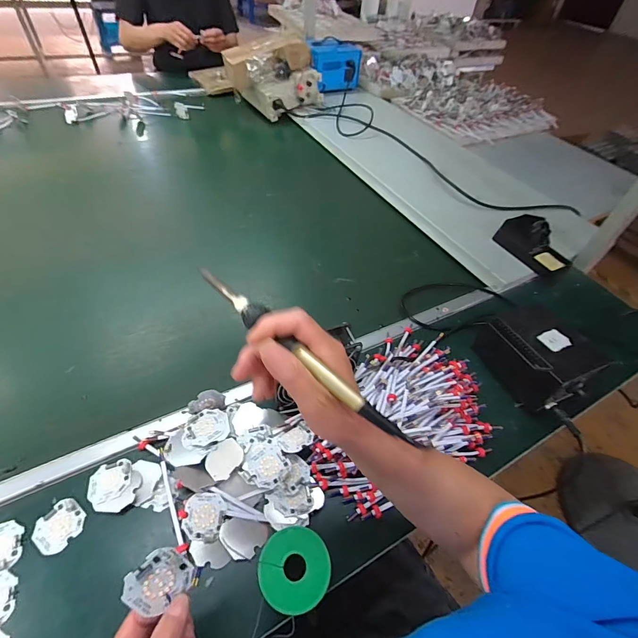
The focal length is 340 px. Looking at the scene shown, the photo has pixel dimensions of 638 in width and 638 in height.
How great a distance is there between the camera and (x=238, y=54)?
112.4cm

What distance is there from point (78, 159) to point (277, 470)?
1276 mm

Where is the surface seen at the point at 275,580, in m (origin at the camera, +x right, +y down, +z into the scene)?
(-0.041, 0.245, 0.319)

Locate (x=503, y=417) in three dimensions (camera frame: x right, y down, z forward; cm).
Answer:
(29.9, 15.9, 55.4)

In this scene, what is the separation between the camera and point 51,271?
72.2cm

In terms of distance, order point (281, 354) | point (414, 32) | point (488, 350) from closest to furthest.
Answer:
point (281, 354) < point (488, 350) < point (414, 32)

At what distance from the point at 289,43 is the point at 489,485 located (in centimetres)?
138.1

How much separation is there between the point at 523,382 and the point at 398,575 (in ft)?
1.125

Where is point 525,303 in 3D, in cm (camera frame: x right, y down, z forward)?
(44.2, -3.3, 73.0)

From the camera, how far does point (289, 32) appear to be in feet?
3.977

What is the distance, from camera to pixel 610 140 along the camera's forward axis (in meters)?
2.067

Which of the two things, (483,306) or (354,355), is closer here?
(354,355)

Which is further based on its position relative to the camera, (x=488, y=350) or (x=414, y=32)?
(x=414, y=32)

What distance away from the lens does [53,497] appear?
40.5 centimetres

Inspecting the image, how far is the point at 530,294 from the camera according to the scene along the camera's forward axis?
2.376ft

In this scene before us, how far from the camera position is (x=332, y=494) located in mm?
436

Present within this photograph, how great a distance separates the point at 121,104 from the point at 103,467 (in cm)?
124.6

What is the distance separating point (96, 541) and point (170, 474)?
9.5 centimetres

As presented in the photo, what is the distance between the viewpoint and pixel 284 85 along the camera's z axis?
1164 mm

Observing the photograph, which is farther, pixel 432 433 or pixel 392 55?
pixel 392 55

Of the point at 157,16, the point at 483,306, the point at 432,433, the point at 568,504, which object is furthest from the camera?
the point at 157,16

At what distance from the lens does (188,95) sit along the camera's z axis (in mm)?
1317

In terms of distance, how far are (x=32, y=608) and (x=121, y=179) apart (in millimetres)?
1239
